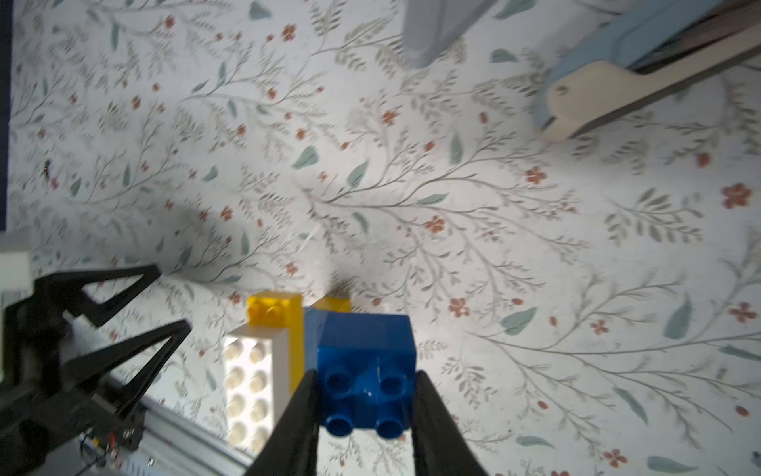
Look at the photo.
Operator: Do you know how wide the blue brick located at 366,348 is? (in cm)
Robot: approx. 3.2 centimetres
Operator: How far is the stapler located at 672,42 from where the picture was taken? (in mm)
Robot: approx. 173 millimetres
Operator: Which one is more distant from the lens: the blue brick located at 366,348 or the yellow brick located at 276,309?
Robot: the yellow brick
